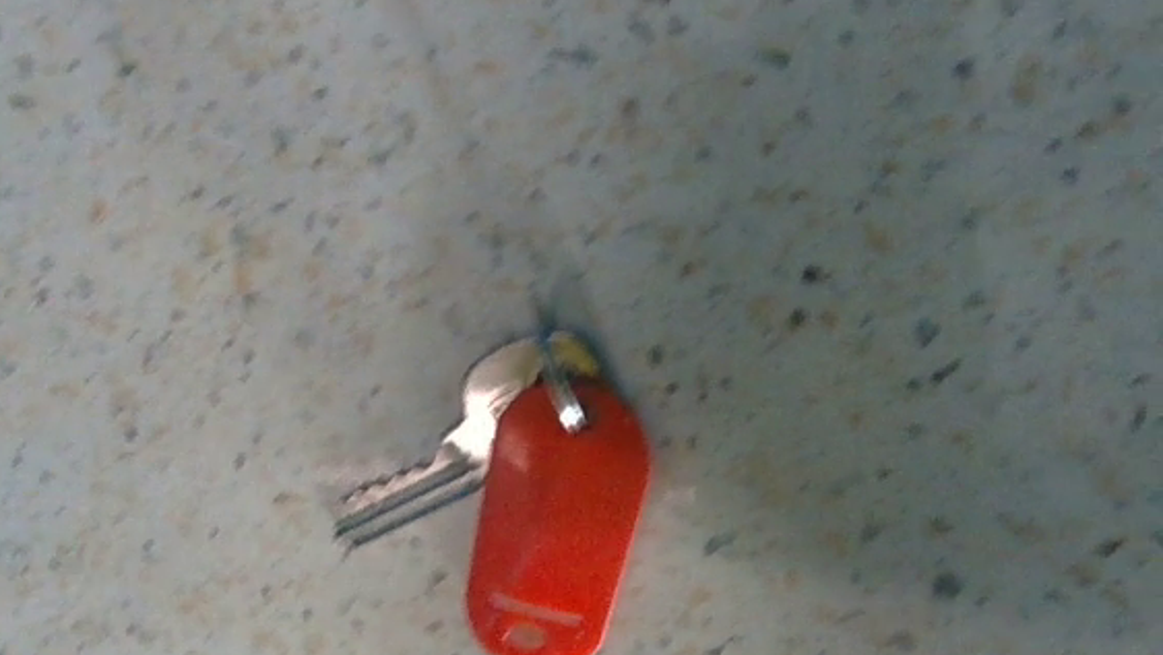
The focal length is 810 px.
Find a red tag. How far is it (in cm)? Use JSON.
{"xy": [564, 494], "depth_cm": 11.1}
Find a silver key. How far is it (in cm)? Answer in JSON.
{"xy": [385, 505], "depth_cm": 12.7}
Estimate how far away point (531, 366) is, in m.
0.110
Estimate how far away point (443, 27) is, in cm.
9.8
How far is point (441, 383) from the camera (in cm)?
11.6
